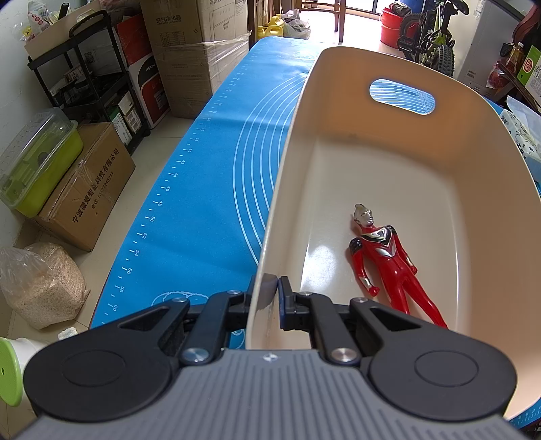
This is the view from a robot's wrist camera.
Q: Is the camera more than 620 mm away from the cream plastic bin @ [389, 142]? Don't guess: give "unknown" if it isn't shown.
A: No
